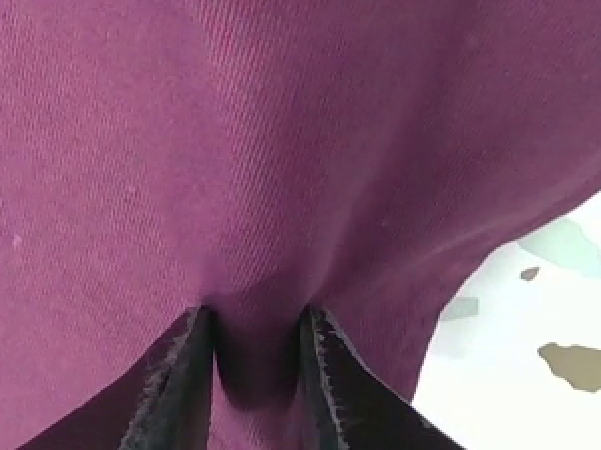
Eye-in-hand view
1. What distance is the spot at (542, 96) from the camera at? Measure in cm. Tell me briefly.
From the viewpoint of this photo, the spot at (542, 96) is 13.6 centimeters away.
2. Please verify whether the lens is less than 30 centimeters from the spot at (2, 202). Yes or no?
Yes
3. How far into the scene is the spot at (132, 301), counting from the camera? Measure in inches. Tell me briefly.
The spot at (132, 301) appears at a camera distance of 6.1 inches.
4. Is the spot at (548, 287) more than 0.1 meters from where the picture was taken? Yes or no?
Yes
